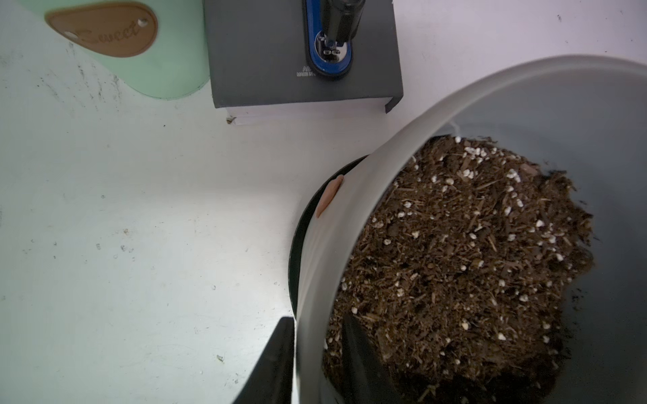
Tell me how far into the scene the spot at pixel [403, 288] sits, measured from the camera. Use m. Somewhere near 0.135 meters.
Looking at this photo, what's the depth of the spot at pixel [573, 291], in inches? It's 5.3 inches away.
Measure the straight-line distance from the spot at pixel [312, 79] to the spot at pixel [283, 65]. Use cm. Best guess: 2.8 centimeters.
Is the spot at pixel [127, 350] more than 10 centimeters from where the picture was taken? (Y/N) Y
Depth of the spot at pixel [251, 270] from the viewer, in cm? About 22.9 centimeters from the camera.
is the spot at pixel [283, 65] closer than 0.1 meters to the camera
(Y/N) N
